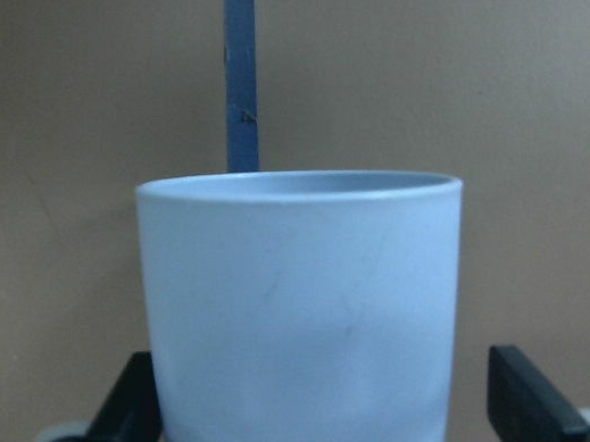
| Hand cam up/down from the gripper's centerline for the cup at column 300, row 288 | Up |
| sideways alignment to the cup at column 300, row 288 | Left: 0.008 m |
